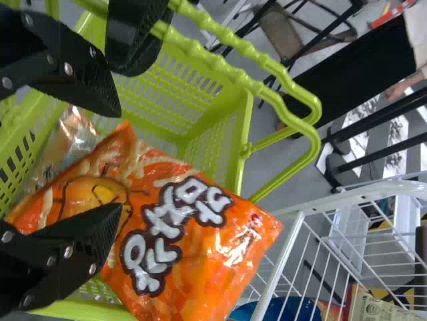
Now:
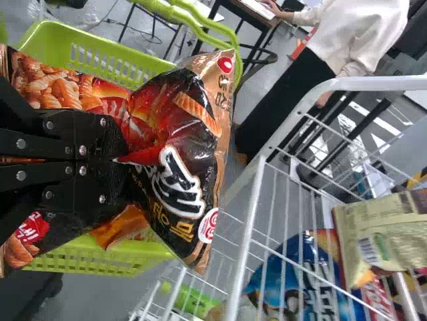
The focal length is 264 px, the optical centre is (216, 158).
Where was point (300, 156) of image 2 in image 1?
[336, 145]
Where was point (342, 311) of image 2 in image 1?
out of view
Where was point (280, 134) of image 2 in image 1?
[331, 204]
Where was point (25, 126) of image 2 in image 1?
on the gripper
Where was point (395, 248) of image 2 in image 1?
out of view
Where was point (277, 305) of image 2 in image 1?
out of view
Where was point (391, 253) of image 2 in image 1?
out of view
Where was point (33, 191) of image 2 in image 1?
on the gripper
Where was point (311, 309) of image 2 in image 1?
out of view
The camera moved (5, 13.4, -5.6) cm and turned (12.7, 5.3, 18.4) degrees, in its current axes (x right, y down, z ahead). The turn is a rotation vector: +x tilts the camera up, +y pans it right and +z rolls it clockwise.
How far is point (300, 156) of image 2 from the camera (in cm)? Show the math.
In image 1: (336, 145)
Lens distortion: small
With the camera's turn undone = (336, 145) rotated by (-12.7, -5.3, -18.4) degrees = (307, 170)
Shift in y = 170 − 156 = 14 px
Pixels from centre = 170 − 158 = 12 px
Depth = (focal length × move down − pixels from centre × move ahead) / shift = (264 × 13.4 − 12 × (-5.6)) / 14 = (3537.6 − (-67.2)) / 14 = 3604.8 / 14 = 257.5 cm
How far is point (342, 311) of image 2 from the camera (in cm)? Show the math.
In image 1: out of view, so can't triangulate
Depth by eye ≈ 33.3 cm
